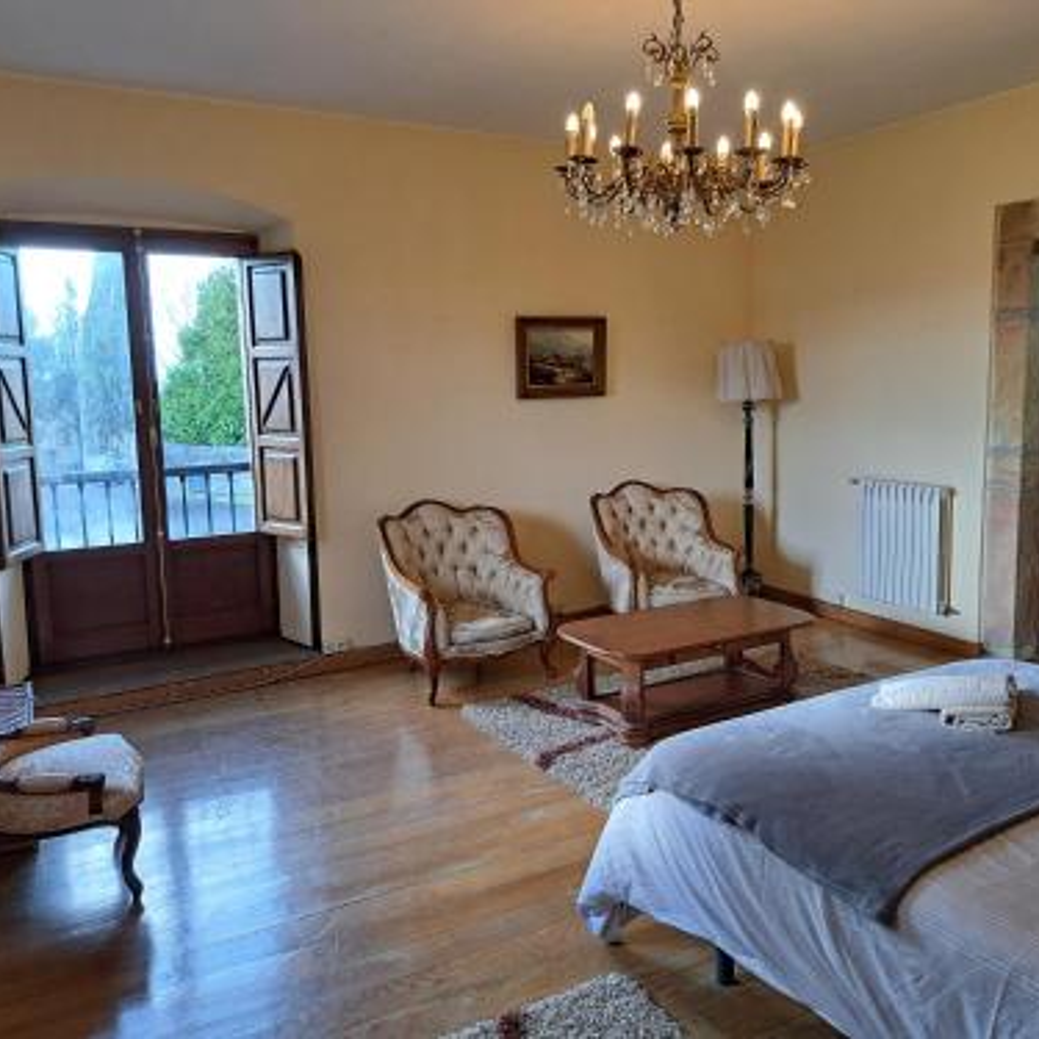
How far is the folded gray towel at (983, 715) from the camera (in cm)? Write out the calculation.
Edges: (940, 721), (1017, 713)
Physical span ≈ 20.4 cm
Span in pixels = √((1017 − 940)² + (721 − 713)²) = 77 px
Focal length ≈ 960 px
Distance = focal length × physical span ÷ span in pixels = 960 × 20.4 ÷ 77 = 254.3 cm
